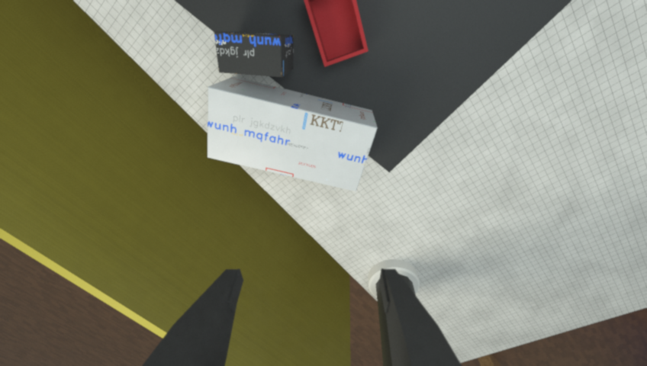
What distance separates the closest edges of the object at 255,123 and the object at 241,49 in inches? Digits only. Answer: 0.6
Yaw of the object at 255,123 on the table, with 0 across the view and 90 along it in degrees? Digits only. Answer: 13
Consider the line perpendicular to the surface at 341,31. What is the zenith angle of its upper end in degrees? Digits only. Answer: 0
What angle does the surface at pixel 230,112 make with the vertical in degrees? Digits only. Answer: 90
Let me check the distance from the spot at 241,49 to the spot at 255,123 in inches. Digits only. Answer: 2.9
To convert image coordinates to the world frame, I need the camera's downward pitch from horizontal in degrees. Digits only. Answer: 61
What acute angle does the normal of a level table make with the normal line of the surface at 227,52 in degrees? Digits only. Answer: 0
